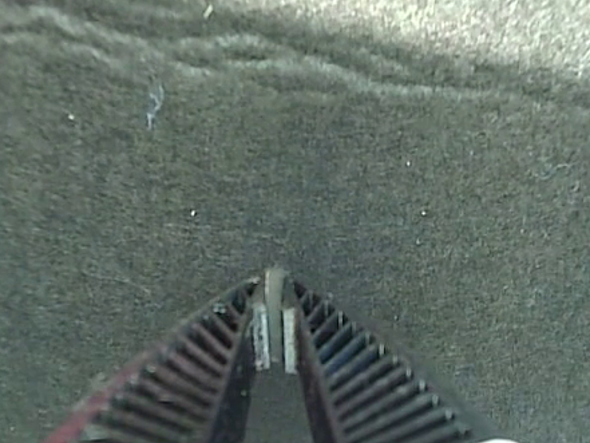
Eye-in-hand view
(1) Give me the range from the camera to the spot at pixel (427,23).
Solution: 5.2 in
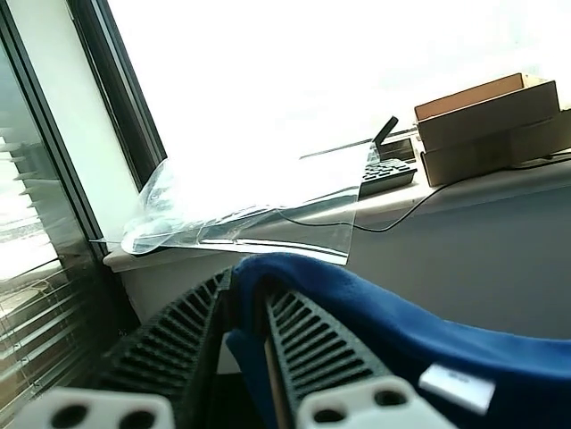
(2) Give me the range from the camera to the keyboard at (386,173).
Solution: 22.7 in
